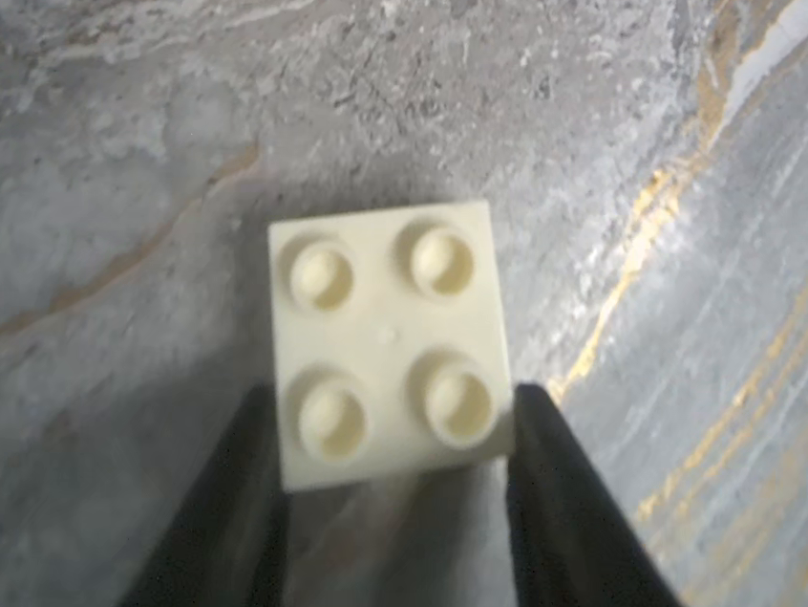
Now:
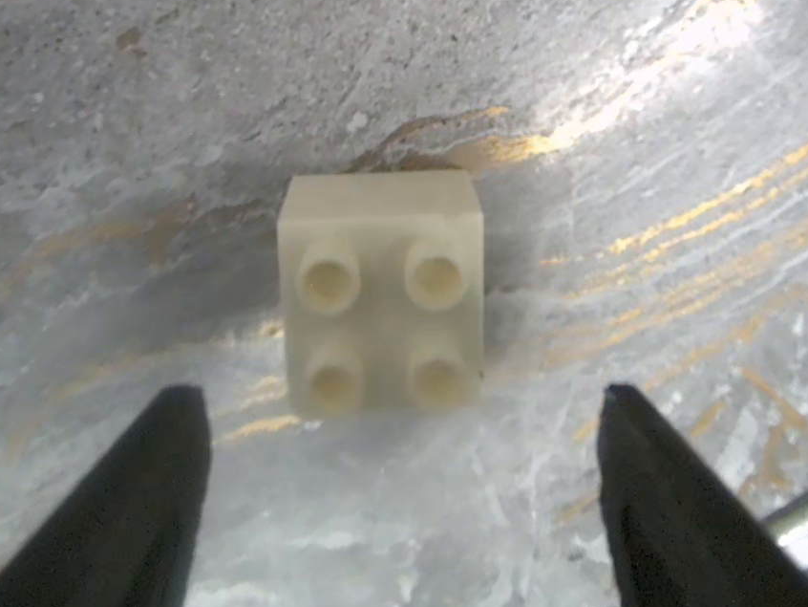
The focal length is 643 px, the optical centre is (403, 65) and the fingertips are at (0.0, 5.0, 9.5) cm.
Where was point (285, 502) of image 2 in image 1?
out of view
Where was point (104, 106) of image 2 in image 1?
[30, 522]
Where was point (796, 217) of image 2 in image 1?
[801, 415]
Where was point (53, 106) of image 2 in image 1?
out of view
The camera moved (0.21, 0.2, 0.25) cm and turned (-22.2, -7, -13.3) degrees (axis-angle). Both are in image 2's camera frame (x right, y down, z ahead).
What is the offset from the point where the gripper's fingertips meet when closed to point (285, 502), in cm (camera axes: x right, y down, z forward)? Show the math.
In image 1: out of view, so can't triangulate
Depth by eye ≈ 12.8 cm
Right of the camera ≈ -2.4 cm
Down from the camera ≈ 8.2 cm
Offset = (right, down, depth) - fingertips = (-2.4, 8.2, 12.8) - (0.0, 5.0, 9.5) = (-2.4, 3.2, 3.3) cm
Would the fingertips close on that exact spot? no
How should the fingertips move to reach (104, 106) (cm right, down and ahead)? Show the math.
In image 1: (30, 522)
Lens distortion: small, but non-square pixels can throw off triangulation
Depth by eye ≈ 11.2 cm
Right of the camera = (x - centre x) · depth / focal length = (104 - 403) · 11.2 / 643 = -5.2 cm
Down from the camera = (y - centre y) · depth / focal length = (106 - 65) · 11.2 / 643 = 0.7 cm
Offset = (right, down, depth) - fingertips = (-5.2, 0.7, 11.2) - (0.0, 5.0, 9.5) = (-5.2, -4.3, 1.7) cm
Would the fingertips close on that exact spot? no
